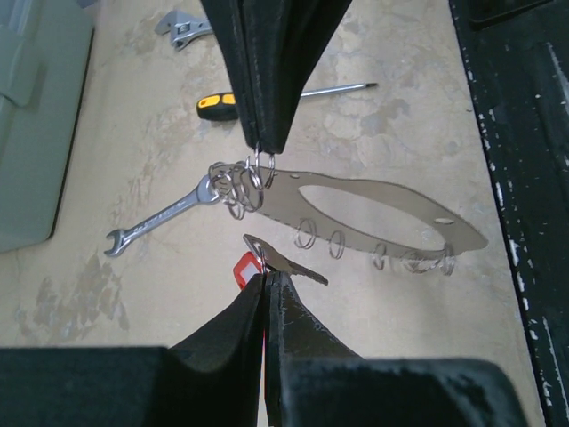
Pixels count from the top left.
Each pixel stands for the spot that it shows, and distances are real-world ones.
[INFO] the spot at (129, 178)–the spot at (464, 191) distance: 39 cm.
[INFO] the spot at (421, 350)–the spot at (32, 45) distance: 60 cm.
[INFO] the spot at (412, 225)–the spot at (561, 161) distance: 11 cm.
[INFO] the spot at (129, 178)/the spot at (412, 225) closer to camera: The spot at (412, 225).
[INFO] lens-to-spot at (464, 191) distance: 30 cm.
